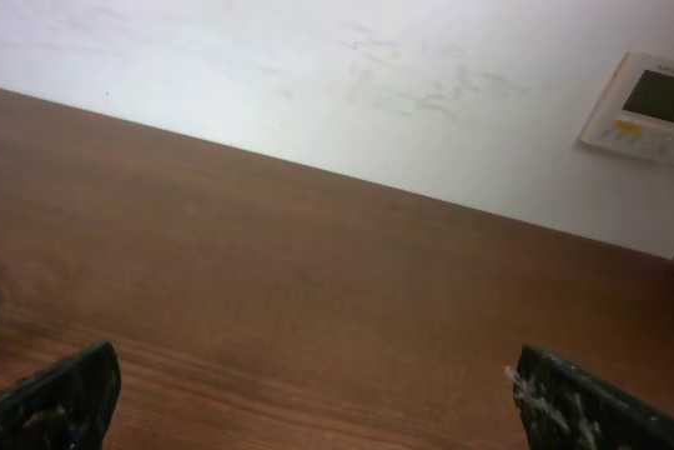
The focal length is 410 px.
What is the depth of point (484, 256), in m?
0.51
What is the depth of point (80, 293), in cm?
31.3
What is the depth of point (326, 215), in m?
0.51
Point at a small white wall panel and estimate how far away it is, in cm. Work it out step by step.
Location: (659, 106)
Endpoints: (649, 160), (671, 60)
Size in the image = sqrt((671 - 649)**2 + (160 - 60)**2) = 102 px
Physical size ~ 13.1 cm
Distance from the camera = focal length * physical size / size in the image = 410 * 13.1 / 102 = 52.7 cm
